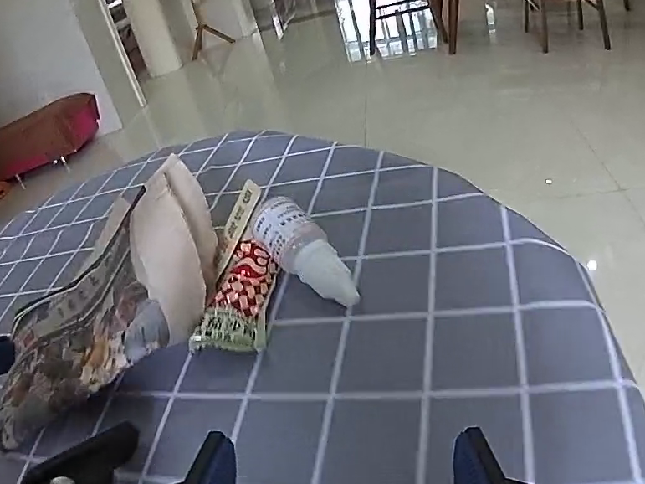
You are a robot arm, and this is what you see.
How much is the width of the bottle @ (x=283, y=226)? [inches] Just the number.

0.8

What's the depth to the bottle @ (x=283, y=226)? [inches] Just the number.

8.4

